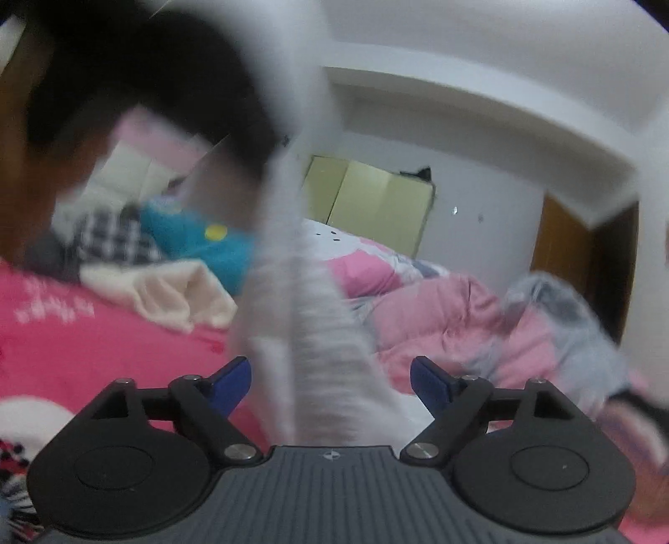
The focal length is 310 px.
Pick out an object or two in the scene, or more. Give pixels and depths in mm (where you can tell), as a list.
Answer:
- cream cloth (180, 293): 555 mm
- pink bedsheet (105, 335): 343 mm
- blurred grey striped garment (310, 318)
- pink bed sheet (84, 335): 308 mm

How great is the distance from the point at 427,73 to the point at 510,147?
110.5 centimetres

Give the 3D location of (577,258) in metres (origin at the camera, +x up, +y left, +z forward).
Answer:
(0.235, -2.093, 2.075)

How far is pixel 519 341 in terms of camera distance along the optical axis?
62.7 centimetres

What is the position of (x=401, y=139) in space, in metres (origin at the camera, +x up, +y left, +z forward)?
(1.395, -0.654, 2.704)

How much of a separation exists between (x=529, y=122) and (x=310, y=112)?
176.1cm

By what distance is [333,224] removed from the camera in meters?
2.378

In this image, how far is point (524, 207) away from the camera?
234.7 cm

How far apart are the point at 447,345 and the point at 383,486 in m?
0.720

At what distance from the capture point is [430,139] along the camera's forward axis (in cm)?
262.1

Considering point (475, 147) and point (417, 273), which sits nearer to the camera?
point (417, 273)

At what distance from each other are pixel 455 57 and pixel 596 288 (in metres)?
2.118

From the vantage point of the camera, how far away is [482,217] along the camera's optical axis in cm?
246.8

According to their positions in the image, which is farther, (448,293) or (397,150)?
(397,150)

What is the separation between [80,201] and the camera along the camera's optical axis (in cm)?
80.2

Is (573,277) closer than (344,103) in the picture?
Yes

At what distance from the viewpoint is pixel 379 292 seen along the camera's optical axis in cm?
82.6

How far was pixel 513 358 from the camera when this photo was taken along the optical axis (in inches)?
23.17
